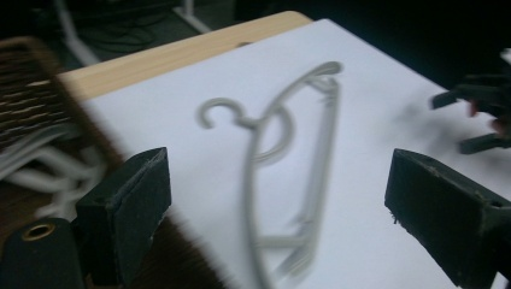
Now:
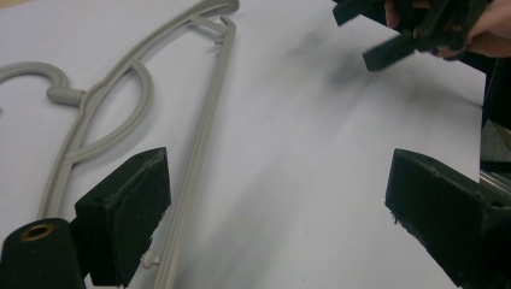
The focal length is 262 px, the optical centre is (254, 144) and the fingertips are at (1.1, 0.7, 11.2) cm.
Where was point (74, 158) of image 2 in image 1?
[256, 159]
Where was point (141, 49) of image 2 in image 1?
[283, 96]
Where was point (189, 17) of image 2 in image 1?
[309, 75]
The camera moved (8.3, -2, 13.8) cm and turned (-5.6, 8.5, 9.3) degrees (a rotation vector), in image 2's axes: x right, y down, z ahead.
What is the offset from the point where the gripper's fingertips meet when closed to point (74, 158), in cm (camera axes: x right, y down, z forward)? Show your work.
In image 1: (256, 159)
Lens distortion: small
Corrected for the turn = (256, 159) rotated by (5.6, -8.5, -9.3) degrees = (217, 136)
Shift in x = 217 - 74 = 143 px
Pixels from centre = 217 - 254 = -37 px
Depth = (focal length · move right - pixels from centre · move ahead) / shift = (262 · 8.3 - (-37) · 13.8) / 143 = (2174.6 - (-510.6)) / 143 = 2685.2 / 143 = 18.8 cm
Right of the camera ≈ -13.1 cm
Down from the camera ≈ 1.0 cm
From the fingertips = (right, down, depth) - fingertips = (-13.1, 1.0, 18.8) - (1.1, 0.7, 11.2) = (-14.2, 0.3, 7.6) cm
Would the fingertips close on that exact spot? no
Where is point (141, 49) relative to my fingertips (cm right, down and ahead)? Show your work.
In image 1: (283, 96)
Lens distortion: small
Corrected for the turn = (283, 96) rotated by (5.6, -8.5, -9.3) degrees = (234, 68)
Shift in x = 234 - 141 = 93 px
Pixels from centre = 234 - 254 = -20 px
Depth = (focal length · move right - pixels from centre · move ahead) / shift = (262 · 8.3 - (-20) · 13.8) / 93 = (2174.6 - (-276)) / 93 = 2450.6 / 93 = 26.4 cm
Right of the camera = (x - centre x) · depth / focal length = (141 - 254) · 26.4 / 262 = -11.4 cm
Down from the camera = (y - centre y) · depth / focal length = (49 - 144) · 26.4 / 262 = -9.6 cm
From the fingertips = (right, down, depth) - fingertips = (-11.4, -9.6, 26.4) - (1.1, 0.7, 11.2) = (-12.5, -10.3, 15.2) cm
Would the fingertips close on that exact spot? no
